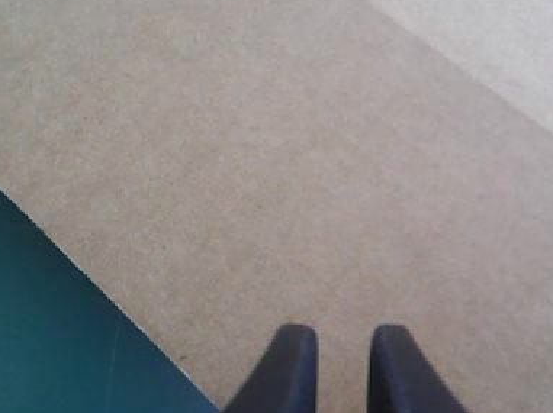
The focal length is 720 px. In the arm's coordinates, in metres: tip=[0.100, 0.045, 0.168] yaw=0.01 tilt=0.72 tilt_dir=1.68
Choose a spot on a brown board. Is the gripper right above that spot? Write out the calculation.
Brown board: at (308, 121)
Spot straight below the gripper: (348, 385)
Offset right in the picture: about -0.010 m
Offset up in the picture: about 0.057 m
Picture right, in the arm's axes = (cos(yaw), sin(yaw)) = (cos(0.01), sin(0.01)) = (1.000, 0.010)
Picture up, in the arm's axes = (-sin(yaw), cos(yaw)) = (-0.010, 1.000)
Move = offset right * picture right + offset up * picture up = -0.010 * (1.000, 0.010) + 0.057 * (-0.010, 1.000) = (-0.011, 0.057) m
New position = tip + move = (0.100, 0.045) + (-0.011, 0.057) = (0.089, 0.102) m
Length of the move = sqrt((-0.011)^2 + 0.057^2) = 0.058 m
Lined up (within 0.02 m)? 0.058 >= 0.02, so no
